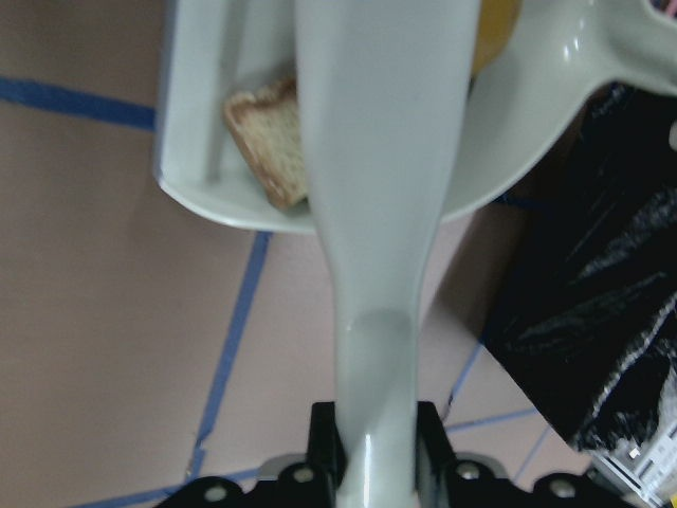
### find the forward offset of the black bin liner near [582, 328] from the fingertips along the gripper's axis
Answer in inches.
7.6

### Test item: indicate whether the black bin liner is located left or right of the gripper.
right

